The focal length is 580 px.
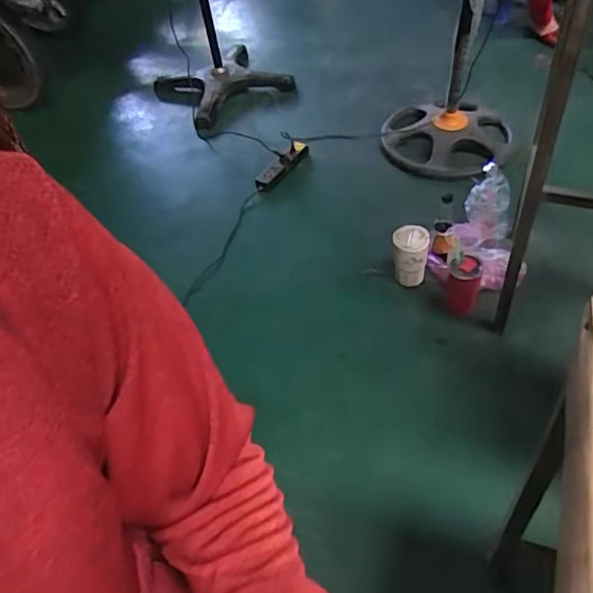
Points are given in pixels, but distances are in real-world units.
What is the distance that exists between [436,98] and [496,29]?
1.915 ft

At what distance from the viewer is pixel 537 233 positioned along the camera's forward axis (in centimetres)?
166.5

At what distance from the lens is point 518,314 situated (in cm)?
158.5

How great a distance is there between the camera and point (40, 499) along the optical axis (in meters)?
0.202

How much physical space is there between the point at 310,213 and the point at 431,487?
966mm

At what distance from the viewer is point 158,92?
8.650 feet

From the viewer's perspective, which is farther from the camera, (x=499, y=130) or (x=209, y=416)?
(x=499, y=130)

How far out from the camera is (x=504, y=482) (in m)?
1.198

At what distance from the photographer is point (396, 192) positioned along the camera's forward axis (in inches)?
74.44

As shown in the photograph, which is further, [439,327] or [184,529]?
[439,327]

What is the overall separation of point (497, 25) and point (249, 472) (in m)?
2.708

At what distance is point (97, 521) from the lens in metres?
0.226

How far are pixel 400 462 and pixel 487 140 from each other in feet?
4.364

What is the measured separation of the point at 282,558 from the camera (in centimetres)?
32.6

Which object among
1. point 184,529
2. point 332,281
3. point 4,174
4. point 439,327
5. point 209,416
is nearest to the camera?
point 4,174

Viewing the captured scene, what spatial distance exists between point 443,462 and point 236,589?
1.052m

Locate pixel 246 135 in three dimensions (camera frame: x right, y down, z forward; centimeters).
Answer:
(-18.9, -61.5, 217.9)

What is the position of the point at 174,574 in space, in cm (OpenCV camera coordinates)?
(-8.3, 19.0, 39.9)

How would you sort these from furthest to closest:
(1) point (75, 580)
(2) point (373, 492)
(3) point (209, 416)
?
1. (2) point (373, 492)
2. (3) point (209, 416)
3. (1) point (75, 580)

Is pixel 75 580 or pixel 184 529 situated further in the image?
pixel 184 529

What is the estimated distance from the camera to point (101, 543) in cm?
23.0

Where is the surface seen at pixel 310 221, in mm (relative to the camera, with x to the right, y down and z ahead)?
(45, -245, 1864)

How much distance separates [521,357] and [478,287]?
0.240 metres
